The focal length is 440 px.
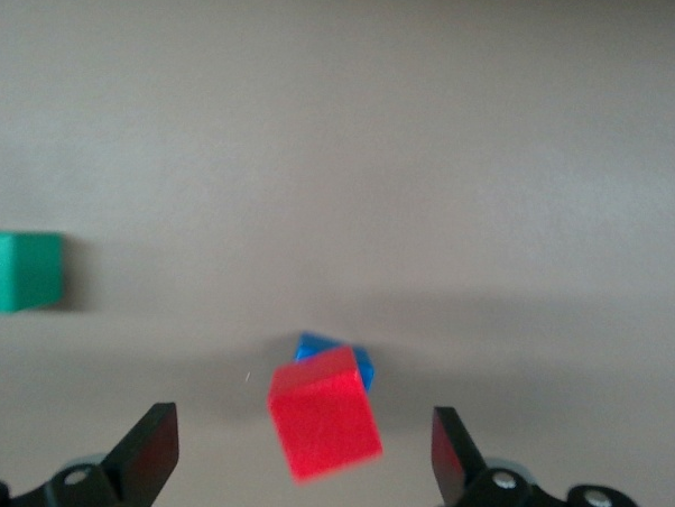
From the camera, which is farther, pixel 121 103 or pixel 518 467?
pixel 518 467

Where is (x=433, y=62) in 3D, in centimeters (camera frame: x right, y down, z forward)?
(6.8, -13.6, 31.0)

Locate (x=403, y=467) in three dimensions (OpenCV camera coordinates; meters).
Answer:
(0.049, 0.160, 0.322)

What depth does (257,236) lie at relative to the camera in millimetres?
311

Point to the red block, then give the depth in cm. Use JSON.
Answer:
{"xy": [324, 412], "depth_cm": 21.7}

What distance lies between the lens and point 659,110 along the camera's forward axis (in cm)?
31.6

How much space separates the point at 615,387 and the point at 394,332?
0.175m

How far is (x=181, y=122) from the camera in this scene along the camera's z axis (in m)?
0.306

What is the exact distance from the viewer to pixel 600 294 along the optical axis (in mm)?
321

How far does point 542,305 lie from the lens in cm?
32.0

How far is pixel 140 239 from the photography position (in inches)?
12.15

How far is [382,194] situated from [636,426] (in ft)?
0.863

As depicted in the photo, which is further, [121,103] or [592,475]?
[592,475]

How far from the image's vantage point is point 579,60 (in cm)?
31.3

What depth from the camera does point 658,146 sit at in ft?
1.042

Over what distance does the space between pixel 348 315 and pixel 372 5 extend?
22.2cm

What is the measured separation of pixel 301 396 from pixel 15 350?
0.765 feet
